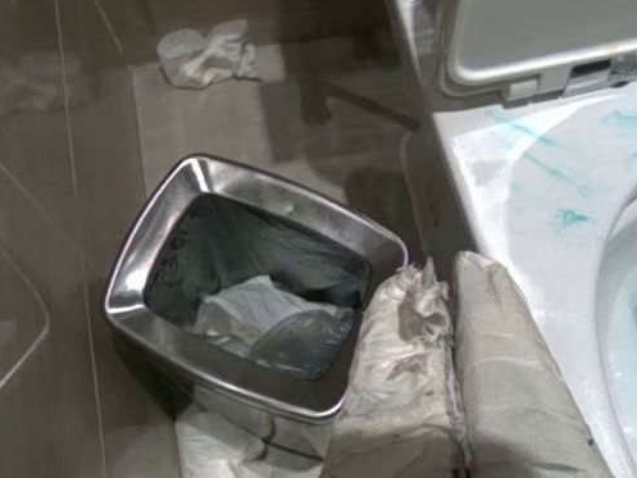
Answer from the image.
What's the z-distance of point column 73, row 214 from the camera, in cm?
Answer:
~69.1 cm.
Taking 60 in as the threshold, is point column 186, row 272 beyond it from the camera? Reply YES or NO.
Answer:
NO.
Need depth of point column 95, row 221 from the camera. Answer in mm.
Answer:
~761 mm.
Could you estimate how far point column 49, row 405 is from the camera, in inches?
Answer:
~21.3 in.
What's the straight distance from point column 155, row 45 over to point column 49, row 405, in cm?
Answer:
~59.5 cm.
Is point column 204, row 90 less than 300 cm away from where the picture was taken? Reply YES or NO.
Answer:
YES.
